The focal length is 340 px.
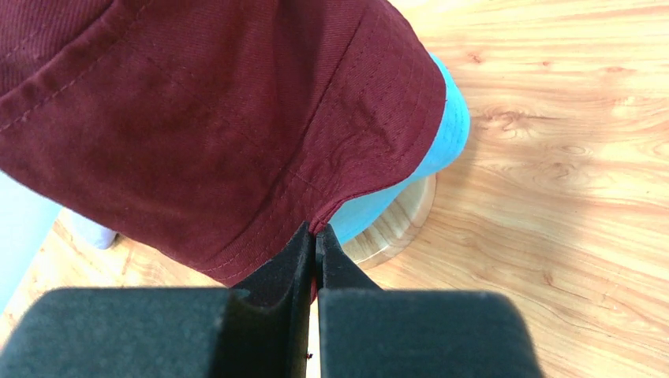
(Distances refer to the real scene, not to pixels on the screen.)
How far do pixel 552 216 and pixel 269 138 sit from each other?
200mm

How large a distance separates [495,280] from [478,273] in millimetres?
11

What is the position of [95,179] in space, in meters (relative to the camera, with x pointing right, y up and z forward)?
(-0.080, 0.002, 0.114)

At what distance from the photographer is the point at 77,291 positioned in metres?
0.034

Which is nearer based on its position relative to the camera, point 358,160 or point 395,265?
point 358,160

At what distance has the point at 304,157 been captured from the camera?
0.490ft

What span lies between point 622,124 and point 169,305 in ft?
0.958

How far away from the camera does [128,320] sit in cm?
3.2

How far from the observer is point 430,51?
0.334 m

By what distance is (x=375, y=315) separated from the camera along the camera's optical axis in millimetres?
32

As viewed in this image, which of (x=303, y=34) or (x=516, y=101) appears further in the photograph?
(x=516, y=101)

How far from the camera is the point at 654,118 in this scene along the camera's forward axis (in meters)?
0.218

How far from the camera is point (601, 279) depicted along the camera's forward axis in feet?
0.664

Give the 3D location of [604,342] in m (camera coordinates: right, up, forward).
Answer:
(0.156, -0.089, 0.191)

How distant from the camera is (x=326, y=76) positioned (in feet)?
0.458

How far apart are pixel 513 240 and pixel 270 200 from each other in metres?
0.178

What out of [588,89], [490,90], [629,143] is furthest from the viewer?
[490,90]
